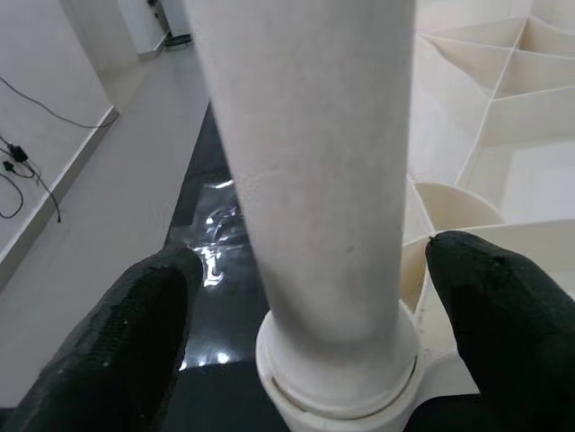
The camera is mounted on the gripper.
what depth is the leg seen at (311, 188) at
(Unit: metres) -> About 0.069 m.
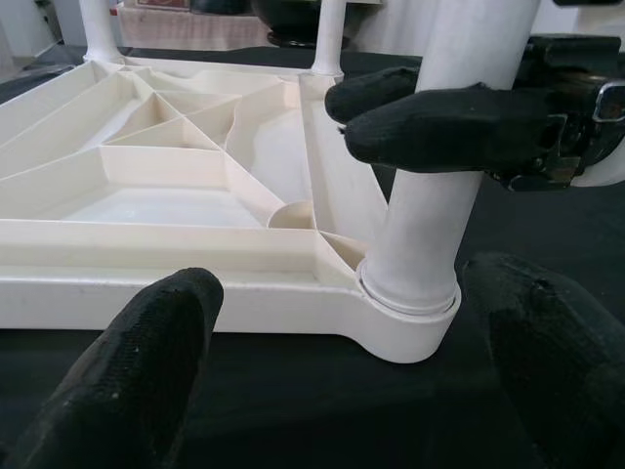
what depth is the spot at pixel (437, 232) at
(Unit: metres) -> About 0.171 m.
